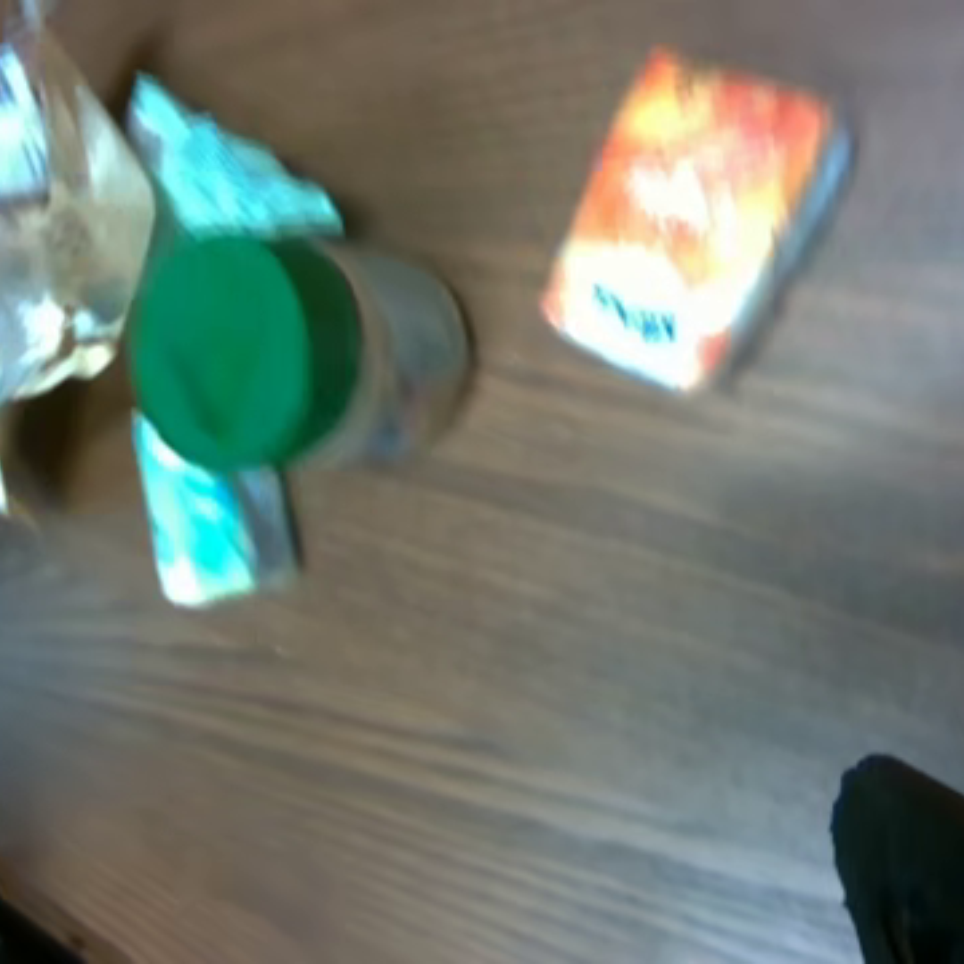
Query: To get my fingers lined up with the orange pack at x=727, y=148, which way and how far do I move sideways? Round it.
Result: 7 centimeters right
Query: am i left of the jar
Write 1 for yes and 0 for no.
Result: 0
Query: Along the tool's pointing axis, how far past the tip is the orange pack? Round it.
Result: 15 centimeters
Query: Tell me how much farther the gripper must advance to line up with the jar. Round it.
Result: 14 centimeters
